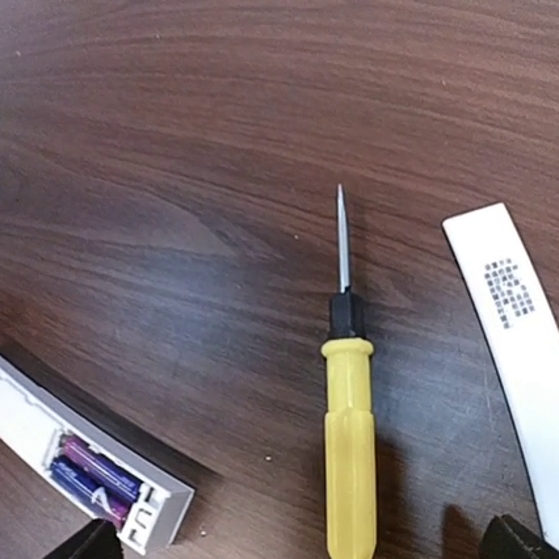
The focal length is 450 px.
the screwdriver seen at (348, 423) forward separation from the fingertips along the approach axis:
5.8cm
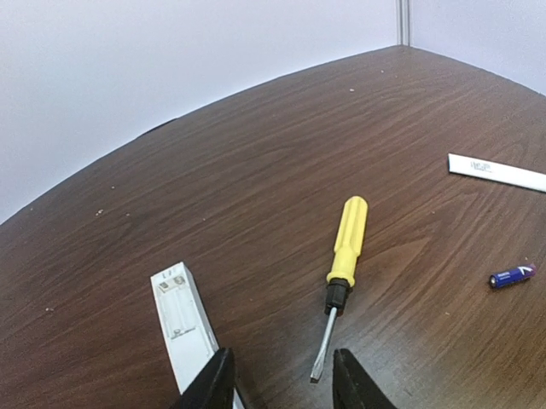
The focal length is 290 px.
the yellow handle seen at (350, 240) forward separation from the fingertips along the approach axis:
11.4cm
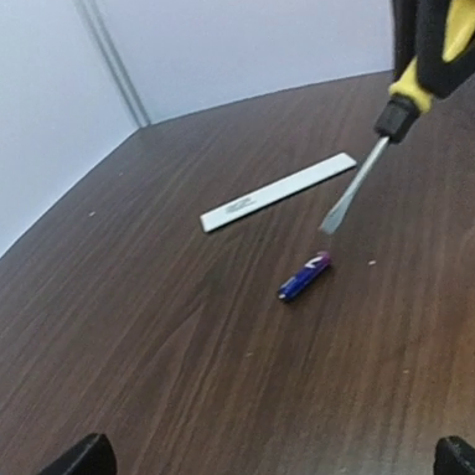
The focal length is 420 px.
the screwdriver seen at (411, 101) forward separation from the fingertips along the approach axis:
10.8cm
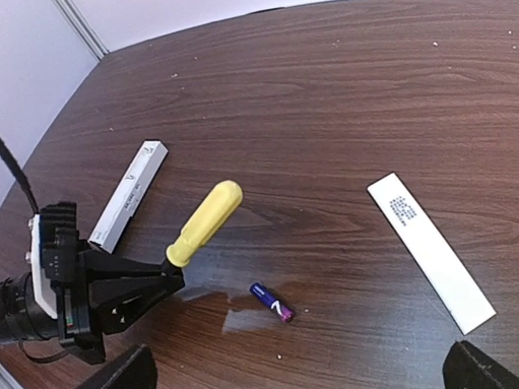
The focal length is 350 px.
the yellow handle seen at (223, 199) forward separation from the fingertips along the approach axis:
12.7cm
